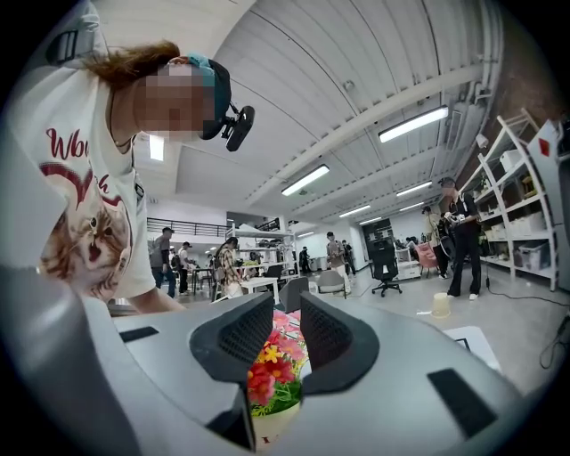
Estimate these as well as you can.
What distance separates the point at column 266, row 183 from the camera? Its depth is about 3174 mm.
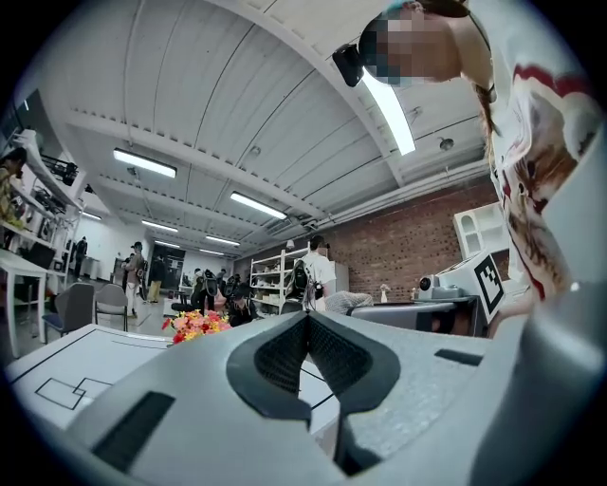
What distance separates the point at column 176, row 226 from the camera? Its depth is about 4249 mm.
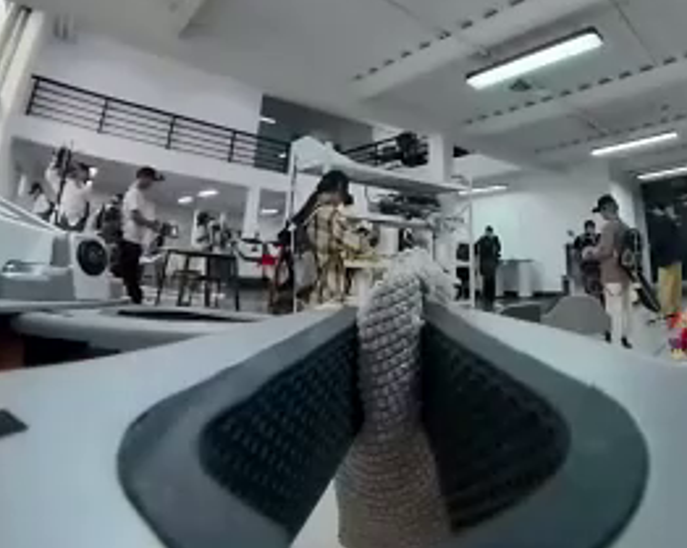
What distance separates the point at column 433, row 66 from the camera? Its depth is about 3084 mm.
